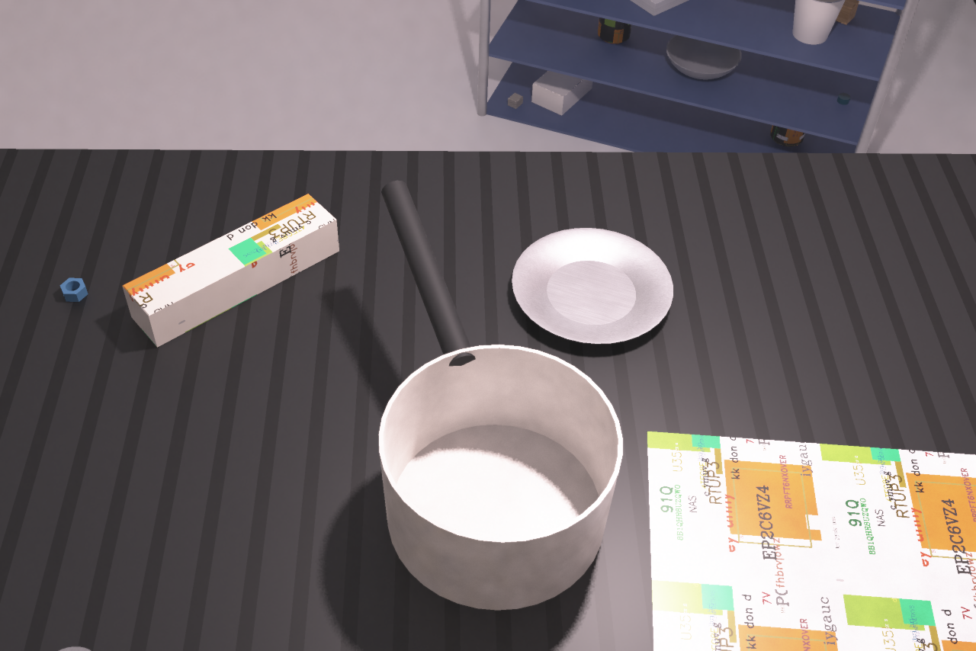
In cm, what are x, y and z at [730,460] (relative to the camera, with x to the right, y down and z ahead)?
(19.1, 10.7, 91.0)

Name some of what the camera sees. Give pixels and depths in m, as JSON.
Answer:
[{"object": "plate", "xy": [592, 285], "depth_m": 1.031}, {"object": "pot", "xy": [492, 456], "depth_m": 0.901}]

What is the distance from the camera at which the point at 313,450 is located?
90.5 cm

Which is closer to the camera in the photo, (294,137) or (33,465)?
(33,465)

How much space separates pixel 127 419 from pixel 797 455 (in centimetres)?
53.6

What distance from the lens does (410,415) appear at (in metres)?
0.860

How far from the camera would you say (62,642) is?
2.596ft

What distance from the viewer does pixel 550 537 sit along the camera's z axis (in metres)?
0.753

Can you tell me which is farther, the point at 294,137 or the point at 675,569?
the point at 294,137

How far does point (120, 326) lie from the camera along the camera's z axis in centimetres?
98.7

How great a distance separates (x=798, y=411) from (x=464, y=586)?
1.078ft

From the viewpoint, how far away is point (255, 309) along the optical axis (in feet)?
3.297

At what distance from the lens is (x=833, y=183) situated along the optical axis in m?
1.141

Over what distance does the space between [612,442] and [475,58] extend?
178.0cm

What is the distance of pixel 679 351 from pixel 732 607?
0.243 metres

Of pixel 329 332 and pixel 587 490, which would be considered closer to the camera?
pixel 587 490

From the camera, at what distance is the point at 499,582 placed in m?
0.786

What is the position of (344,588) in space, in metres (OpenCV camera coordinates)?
(-0.103, 0.188, 0.825)
